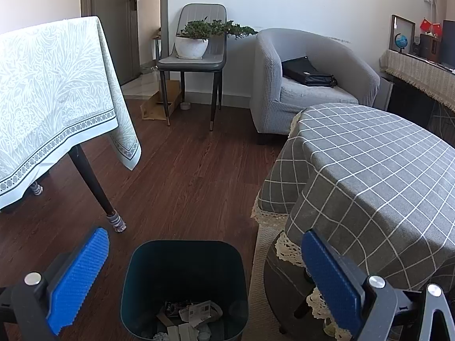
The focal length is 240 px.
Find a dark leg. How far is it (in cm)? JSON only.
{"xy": [162, 74], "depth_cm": 148.0}
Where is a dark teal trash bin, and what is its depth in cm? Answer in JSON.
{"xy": [164, 272], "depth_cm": 54.2}
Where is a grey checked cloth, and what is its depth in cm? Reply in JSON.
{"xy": [377, 184], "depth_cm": 26.3}
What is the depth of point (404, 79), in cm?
115.0
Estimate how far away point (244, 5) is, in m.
1.495
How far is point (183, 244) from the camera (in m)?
0.491
